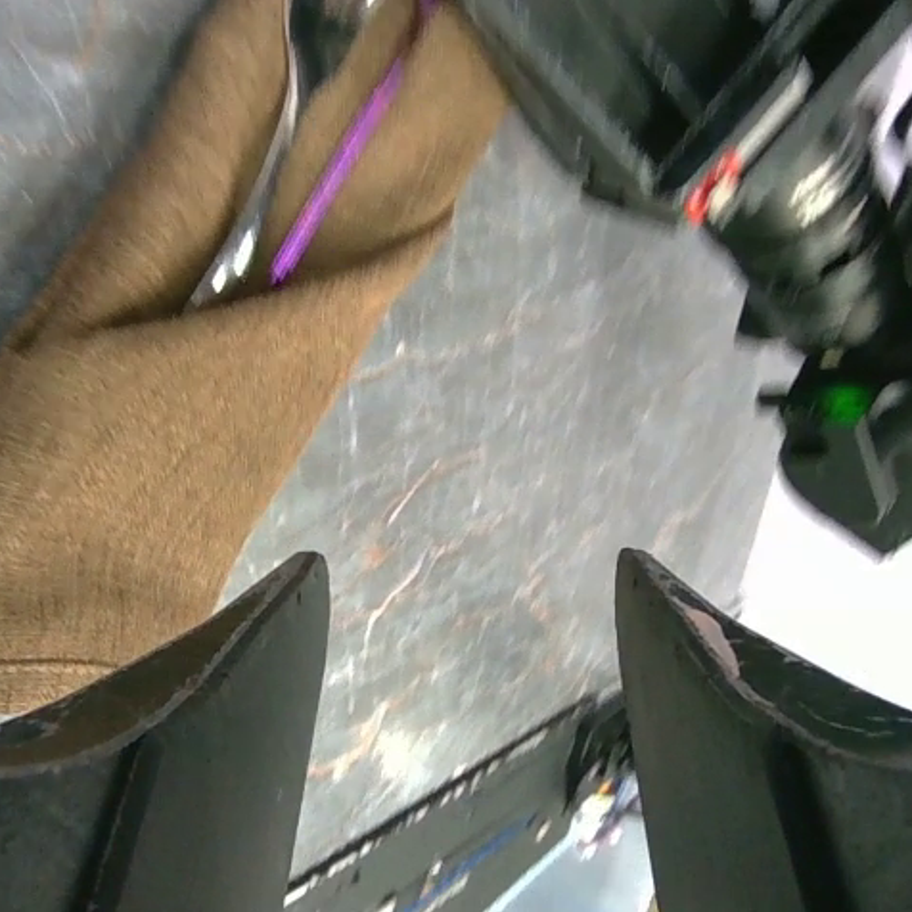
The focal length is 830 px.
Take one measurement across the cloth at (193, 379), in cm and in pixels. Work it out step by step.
Real size ≈ 7.5 cm
Edge pixels: (45, 288), (302, 447)
Size in the image = √((302 − 45)² + (447 − 288)²) = 302 px
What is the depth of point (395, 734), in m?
0.359
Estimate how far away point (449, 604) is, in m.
0.363
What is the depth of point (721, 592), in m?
0.799
